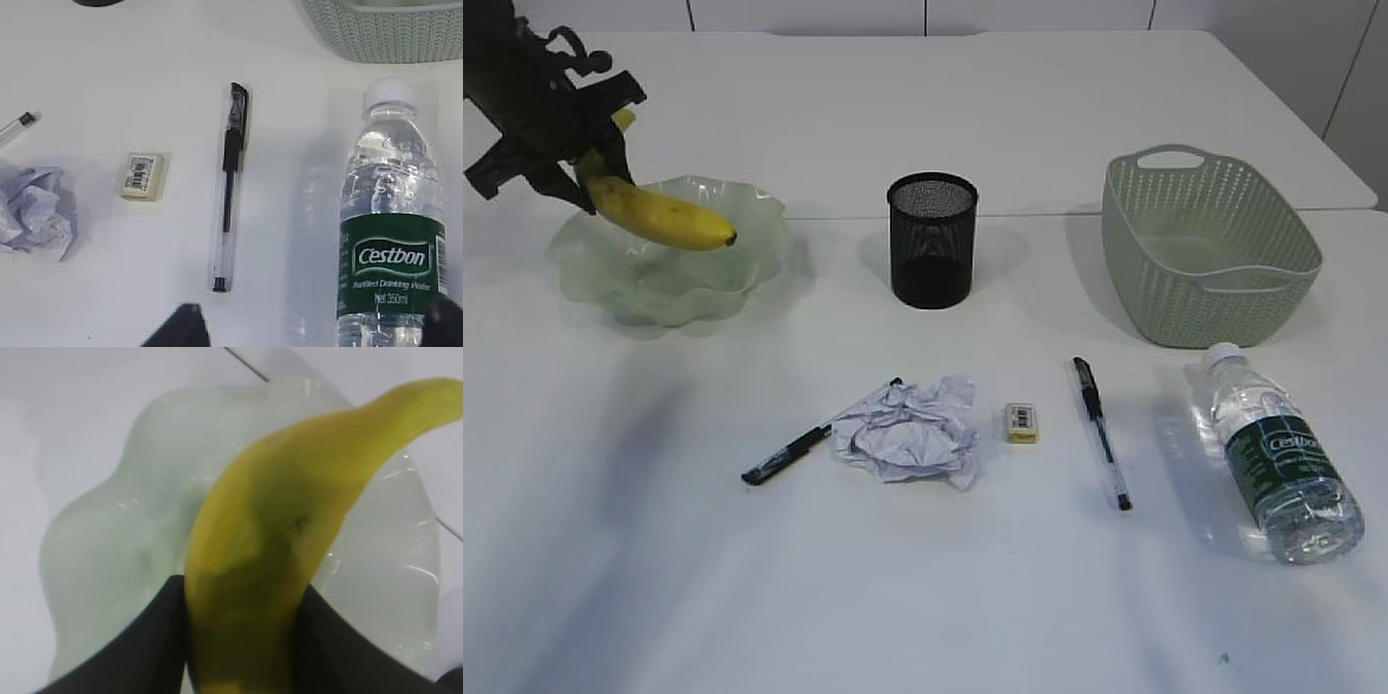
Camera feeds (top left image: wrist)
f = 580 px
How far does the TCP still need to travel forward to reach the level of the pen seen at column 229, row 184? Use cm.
26

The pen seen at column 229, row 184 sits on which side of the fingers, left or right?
left

